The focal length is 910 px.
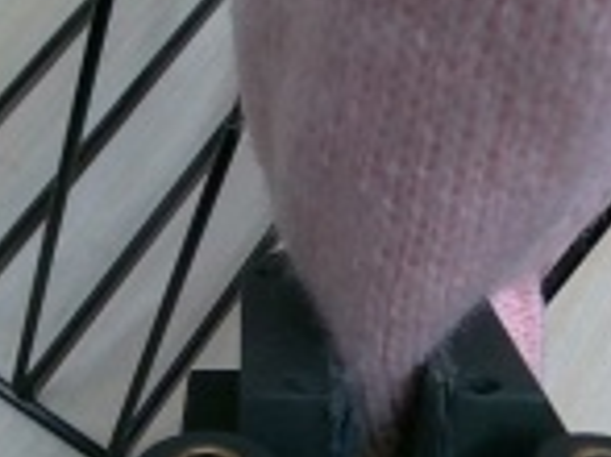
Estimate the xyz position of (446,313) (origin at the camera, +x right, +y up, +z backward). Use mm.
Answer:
(14, -8, -88)

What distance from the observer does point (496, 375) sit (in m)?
0.084

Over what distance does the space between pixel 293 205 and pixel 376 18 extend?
22 mm

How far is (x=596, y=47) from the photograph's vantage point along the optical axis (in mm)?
70

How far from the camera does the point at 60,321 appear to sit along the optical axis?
0.262 m

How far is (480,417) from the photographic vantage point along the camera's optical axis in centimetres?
8.0

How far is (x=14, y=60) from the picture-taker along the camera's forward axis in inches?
11.63

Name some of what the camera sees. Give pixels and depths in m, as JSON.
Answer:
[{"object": "cloth", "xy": [513, 39], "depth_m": 0.071}, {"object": "rack", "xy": [18, 143], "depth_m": 0.284}]

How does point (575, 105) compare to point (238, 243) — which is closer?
point (575, 105)

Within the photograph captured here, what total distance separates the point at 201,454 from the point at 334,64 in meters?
0.035

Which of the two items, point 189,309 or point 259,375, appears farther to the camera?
point 189,309

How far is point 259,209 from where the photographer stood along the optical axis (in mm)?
283

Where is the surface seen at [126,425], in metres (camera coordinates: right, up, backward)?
(-0.046, -0.051, -0.230)

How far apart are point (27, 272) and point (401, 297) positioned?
0.668 feet

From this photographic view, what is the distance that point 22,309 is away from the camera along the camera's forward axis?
26.3 cm

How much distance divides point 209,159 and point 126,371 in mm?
73

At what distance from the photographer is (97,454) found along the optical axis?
24.5cm

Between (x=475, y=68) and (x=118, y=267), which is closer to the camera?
(x=475, y=68)
